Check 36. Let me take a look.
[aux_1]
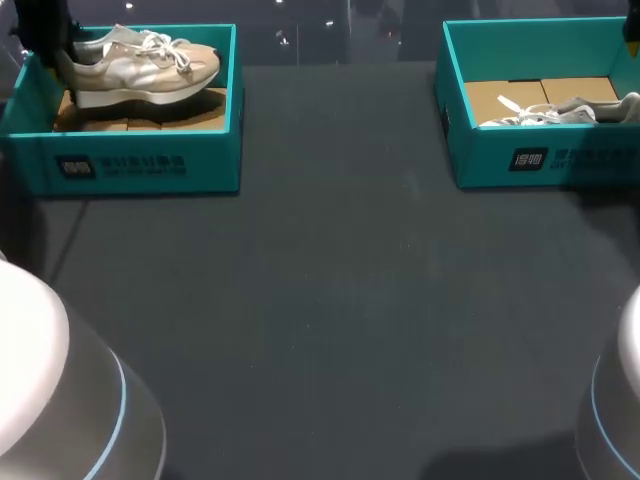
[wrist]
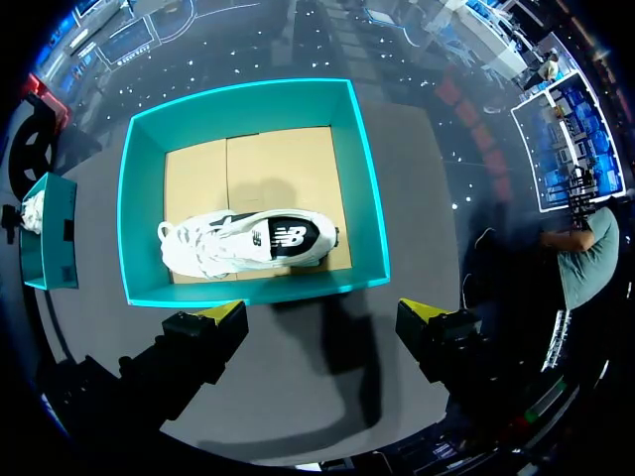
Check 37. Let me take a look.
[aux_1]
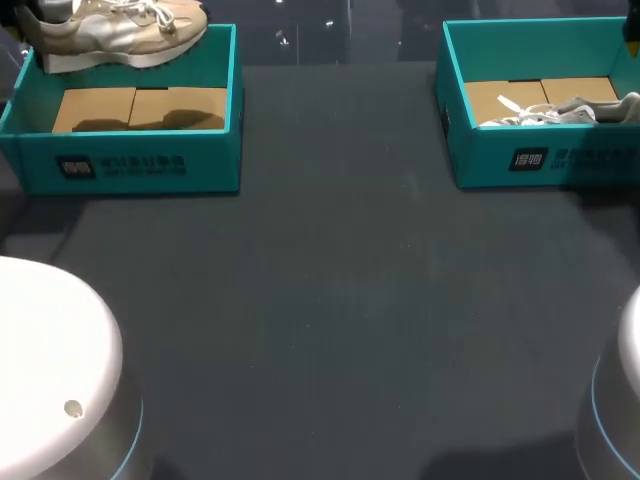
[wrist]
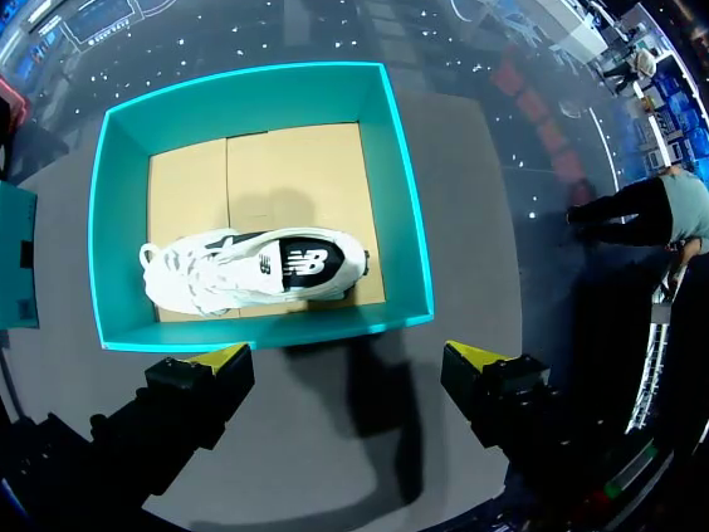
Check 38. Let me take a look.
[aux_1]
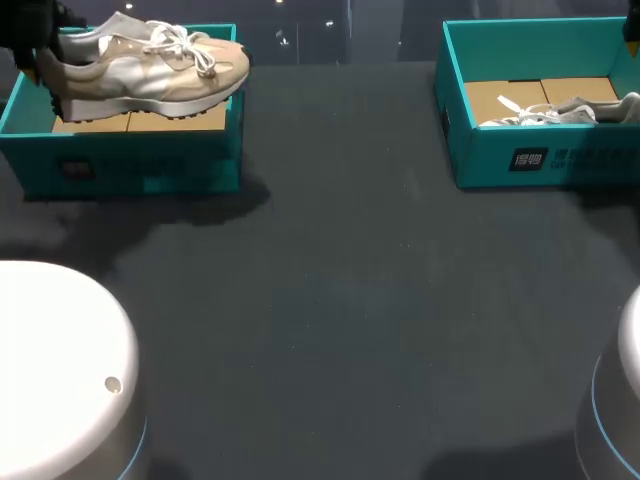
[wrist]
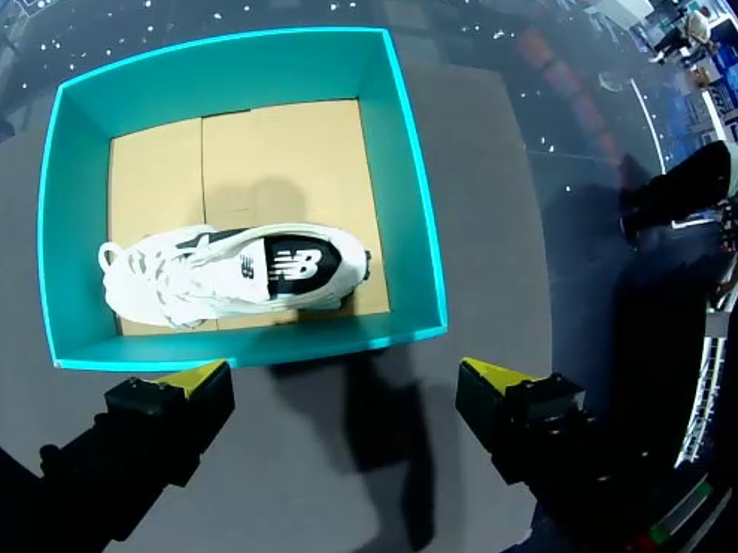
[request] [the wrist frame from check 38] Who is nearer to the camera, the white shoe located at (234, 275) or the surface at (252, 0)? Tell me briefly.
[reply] Closer: the white shoe located at (234, 275)
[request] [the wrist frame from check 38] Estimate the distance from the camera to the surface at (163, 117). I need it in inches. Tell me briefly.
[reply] 11.8 inches from the camera.
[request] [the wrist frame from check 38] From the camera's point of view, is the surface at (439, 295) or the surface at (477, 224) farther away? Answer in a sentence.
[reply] I'd go with the surface at (477, 224).
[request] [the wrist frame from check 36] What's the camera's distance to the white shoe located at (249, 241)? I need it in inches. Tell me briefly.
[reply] Maybe 10.3 inches.
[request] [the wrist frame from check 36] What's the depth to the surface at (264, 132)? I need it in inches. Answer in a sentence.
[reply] It's 14.6 inches away.
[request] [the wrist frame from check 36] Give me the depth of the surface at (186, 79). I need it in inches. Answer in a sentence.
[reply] I'd say 14.1 inches.
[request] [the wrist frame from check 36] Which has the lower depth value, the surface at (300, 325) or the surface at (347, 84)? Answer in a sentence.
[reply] The surface at (347, 84) is nearer the lens.
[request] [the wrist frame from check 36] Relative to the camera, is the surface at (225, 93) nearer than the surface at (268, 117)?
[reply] Yes.
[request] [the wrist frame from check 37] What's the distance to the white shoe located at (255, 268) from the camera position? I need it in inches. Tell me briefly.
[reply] About 10.2 inches from the camera.
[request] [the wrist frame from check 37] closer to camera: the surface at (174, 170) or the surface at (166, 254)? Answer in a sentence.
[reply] It's the surface at (166, 254).
